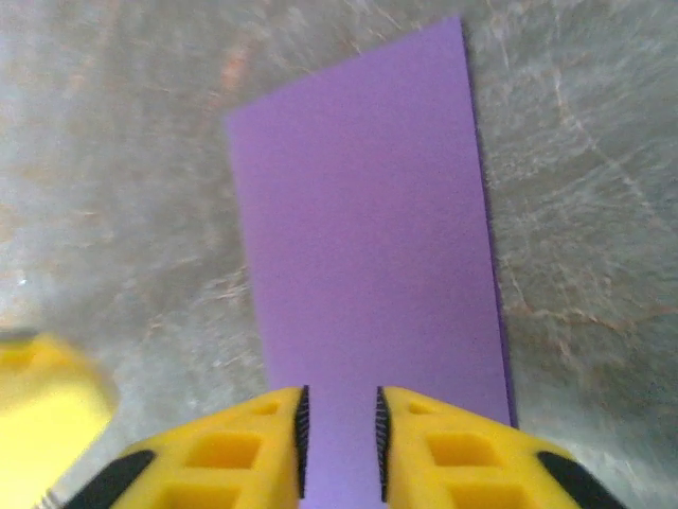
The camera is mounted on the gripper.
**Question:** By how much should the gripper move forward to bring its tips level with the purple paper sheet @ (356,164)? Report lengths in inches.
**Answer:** The along-axis distance from the fingertips to the purple paper sheet @ (356,164) works out to 2.3 inches.

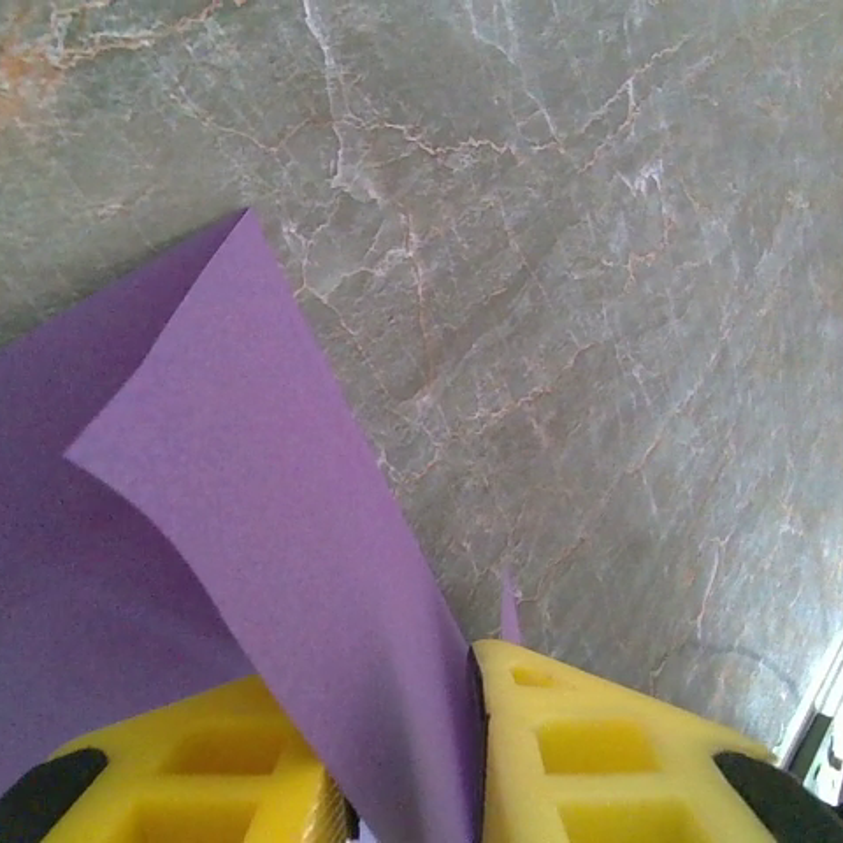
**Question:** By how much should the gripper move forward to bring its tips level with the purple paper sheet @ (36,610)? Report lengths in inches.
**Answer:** The along-axis distance from the fingertips to the purple paper sheet @ (36,610) works out to 0.5 inches.

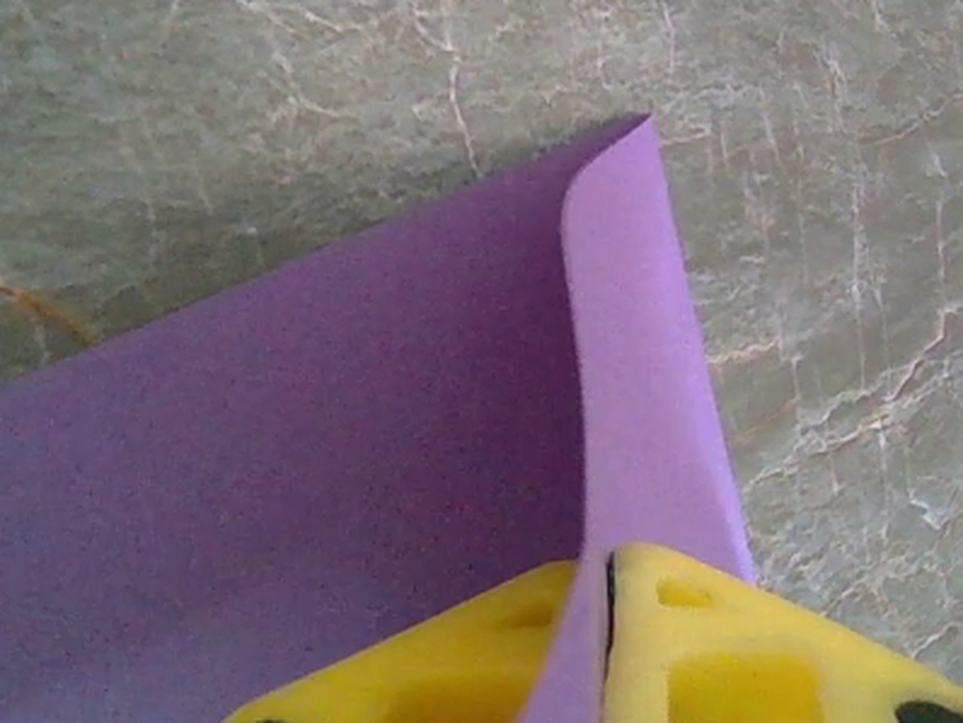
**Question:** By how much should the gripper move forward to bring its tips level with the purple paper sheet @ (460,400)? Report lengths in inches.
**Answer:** The along-axis distance from the fingertips to the purple paper sheet @ (460,400) works out to 0.8 inches.

